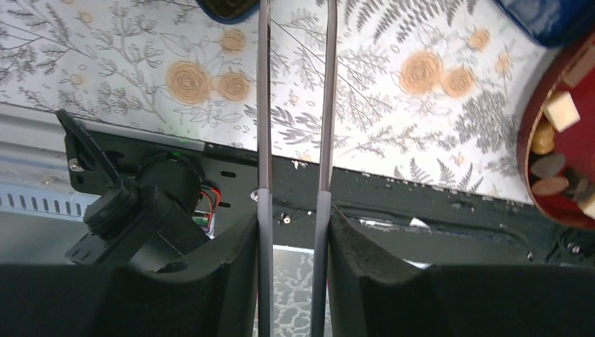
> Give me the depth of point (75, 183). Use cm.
30.6 cm
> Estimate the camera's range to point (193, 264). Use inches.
3.0 in
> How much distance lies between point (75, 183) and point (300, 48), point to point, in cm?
26.4 cm
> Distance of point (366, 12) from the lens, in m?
0.253 m
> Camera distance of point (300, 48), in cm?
26.3 cm
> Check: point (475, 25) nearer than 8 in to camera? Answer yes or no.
no
